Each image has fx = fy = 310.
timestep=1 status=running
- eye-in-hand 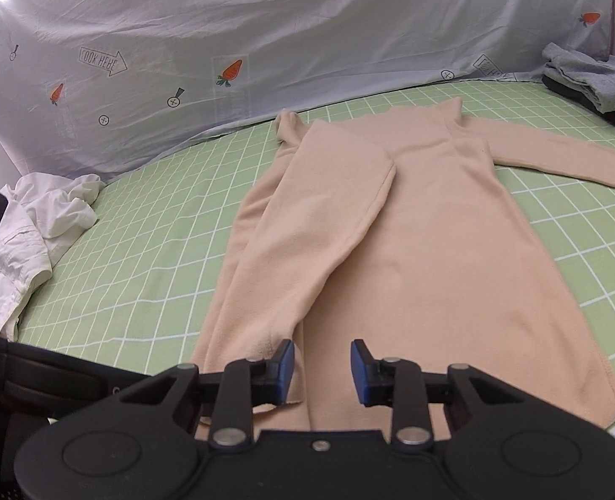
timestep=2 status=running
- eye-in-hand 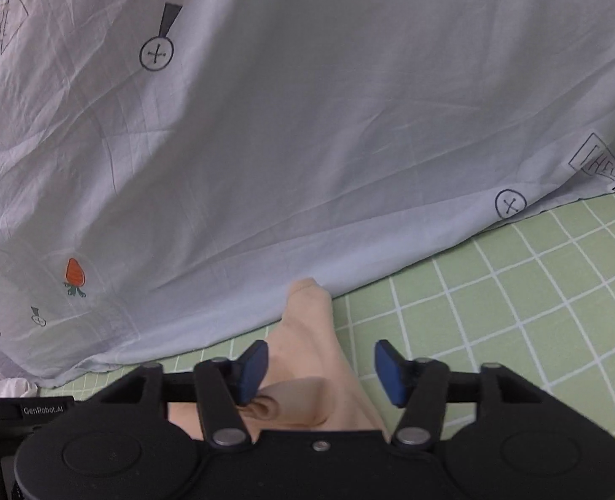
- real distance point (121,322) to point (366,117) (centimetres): 36.4
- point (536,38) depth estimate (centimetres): 13.4
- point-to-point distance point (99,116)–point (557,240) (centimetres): 37.0
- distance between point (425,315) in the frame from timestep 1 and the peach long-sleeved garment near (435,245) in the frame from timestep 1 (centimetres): 6.7
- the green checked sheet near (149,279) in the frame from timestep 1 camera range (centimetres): 31.9
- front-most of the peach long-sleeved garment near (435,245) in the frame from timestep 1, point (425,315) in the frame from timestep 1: point (425,315) in the frame from timestep 1
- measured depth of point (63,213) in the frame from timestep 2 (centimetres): 24.2
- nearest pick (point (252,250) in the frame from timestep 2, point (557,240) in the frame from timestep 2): point (557,240) in the frame from timestep 2
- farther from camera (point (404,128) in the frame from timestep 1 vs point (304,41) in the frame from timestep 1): point (304,41) in the frame from timestep 1
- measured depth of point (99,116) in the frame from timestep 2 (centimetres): 19.3
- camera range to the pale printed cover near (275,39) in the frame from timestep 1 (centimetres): 52.9
